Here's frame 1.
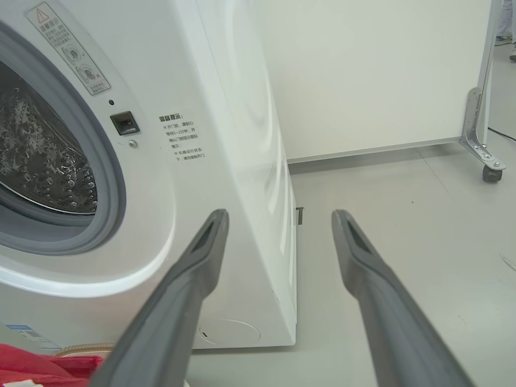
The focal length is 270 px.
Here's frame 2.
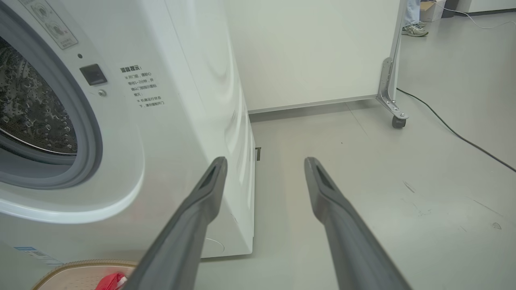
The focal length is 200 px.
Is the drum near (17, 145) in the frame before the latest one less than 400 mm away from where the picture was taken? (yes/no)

no

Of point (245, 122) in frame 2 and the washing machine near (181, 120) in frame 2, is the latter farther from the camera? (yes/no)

no

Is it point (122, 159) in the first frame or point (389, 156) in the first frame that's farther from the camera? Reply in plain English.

Probably point (389, 156) in the first frame.

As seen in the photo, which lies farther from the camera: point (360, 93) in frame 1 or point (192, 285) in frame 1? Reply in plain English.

Point (360, 93) in frame 1 is further away.

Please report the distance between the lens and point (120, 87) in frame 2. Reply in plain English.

Depth: 200 mm.

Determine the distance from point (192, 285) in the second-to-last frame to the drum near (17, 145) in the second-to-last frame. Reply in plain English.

My estimate is 592 mm.

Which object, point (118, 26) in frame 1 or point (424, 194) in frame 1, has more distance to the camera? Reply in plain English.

Point (424, 194) in frame 1 lies farther out.

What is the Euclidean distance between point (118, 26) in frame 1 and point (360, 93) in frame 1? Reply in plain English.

Around 714 mm, point to point.

